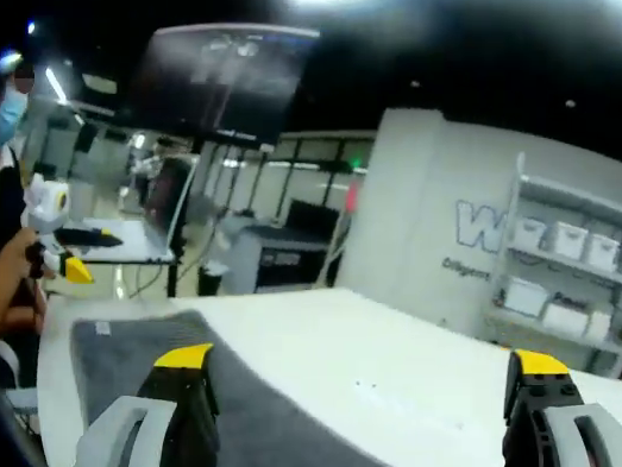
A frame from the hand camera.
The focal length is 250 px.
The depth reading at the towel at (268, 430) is 0.28 m.
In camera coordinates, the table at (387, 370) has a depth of 0.52 m.
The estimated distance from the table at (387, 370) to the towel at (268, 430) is 0.35 m.
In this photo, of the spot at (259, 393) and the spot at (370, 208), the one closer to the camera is the spot at (259, 393).
